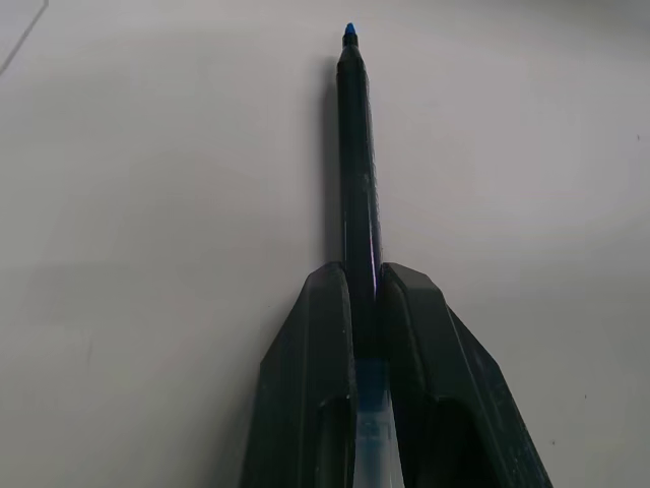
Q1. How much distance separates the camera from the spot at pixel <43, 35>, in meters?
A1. 0.136

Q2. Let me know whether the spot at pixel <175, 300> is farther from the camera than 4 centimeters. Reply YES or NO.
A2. YES.

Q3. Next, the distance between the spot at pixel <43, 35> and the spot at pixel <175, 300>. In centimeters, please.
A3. 11.2

